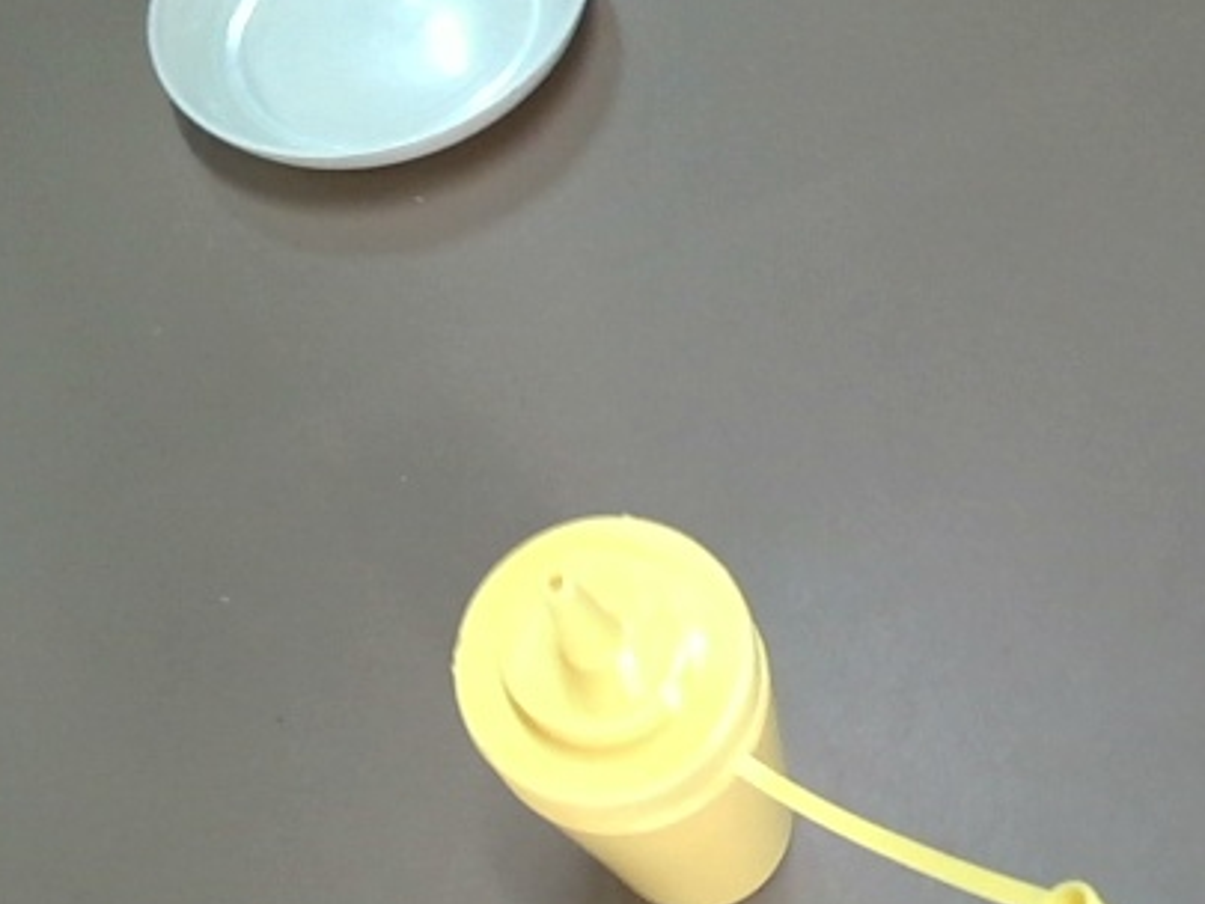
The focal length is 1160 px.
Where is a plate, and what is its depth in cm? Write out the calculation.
Pixel: (328, 31)
Opposite edges: (150, 32), (569, 32)
Apparent span = 569 - 150 = 419 px
Actual span ≈ 19.1 cm
Depth = focal length × actual span / apparent span = 1160 × 19.1 / 419 = 52.9 cm
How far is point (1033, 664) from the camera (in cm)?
38.7
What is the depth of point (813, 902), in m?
0.366
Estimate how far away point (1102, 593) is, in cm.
39.3
